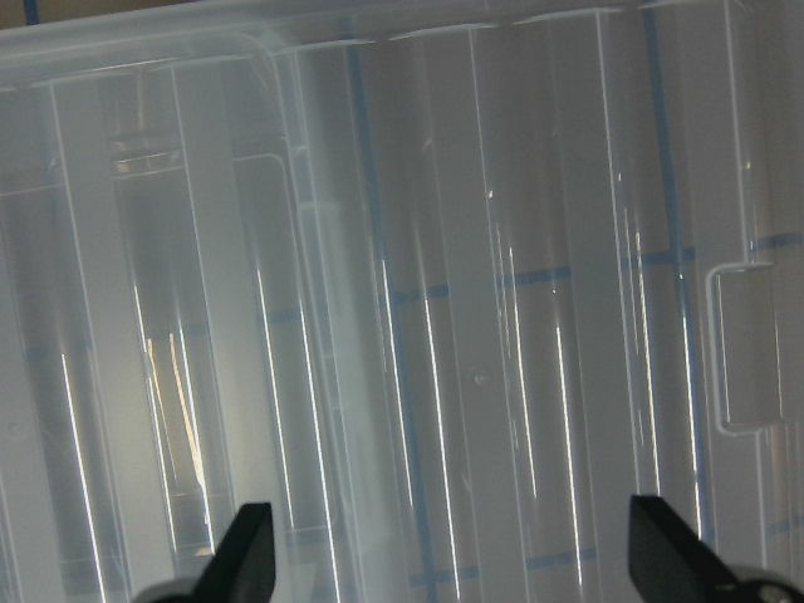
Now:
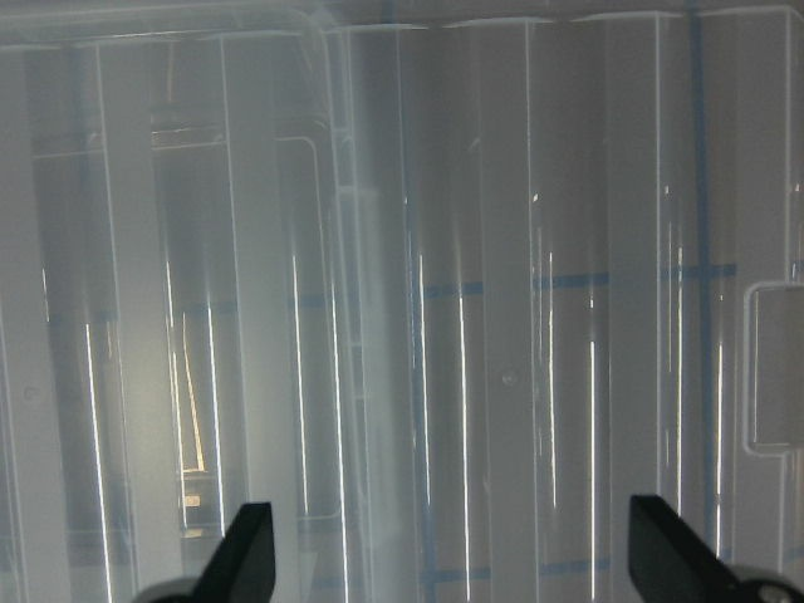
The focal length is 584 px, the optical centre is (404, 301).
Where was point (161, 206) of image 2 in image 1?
[127, 235]
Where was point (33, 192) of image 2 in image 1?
[1, 231]
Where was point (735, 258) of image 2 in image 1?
[693, 242]
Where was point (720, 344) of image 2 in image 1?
[685, 328]
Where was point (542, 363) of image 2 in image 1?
[512, 360]
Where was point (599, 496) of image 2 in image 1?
[580, 487]
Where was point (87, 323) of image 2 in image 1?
[63, 353]
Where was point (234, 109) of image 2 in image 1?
[191, 135]
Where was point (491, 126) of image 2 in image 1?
[443, 132]
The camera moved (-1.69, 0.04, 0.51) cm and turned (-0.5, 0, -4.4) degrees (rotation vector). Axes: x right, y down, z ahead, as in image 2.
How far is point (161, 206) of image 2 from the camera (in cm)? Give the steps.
Same point in image 1: (127, 235)
Lens distortion: small
Without the rotation = (127, 235) rotated by (0.5, 0, 4.4) degrees = (133, 209)
Shift in x = 133 - 161 = -28 px
Pixels from centre = 133 - 404 = -271 px
Depth = (focal length * move right - pixels from centre * move ahead) / shift = (584 * (-1.69) - (-271) * 0.51) / (-28) = (-986.96 - (-138.21)) / (-28) = -848.75 / (-28) = 30.3 cm
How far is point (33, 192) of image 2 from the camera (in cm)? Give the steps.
Same point in image 1: (1, 231)
Lens distortion: small
Without the rotation = (1, 231) rotated by (0.5, 0, 4.4) degrees = (7, 195)
Shift in x = 7 - 33 = -26 px
Pixels from centre = 7 - 404 = -397 px
Depth = (focal length * move right - pixels from centre * move ahead) / shift = (584 * (-1.69) - (-397) * 0.51) / (-26) = (-986.96 - (-202.47)) / (-26) = -784.49 / (-26) = 30.2 cm
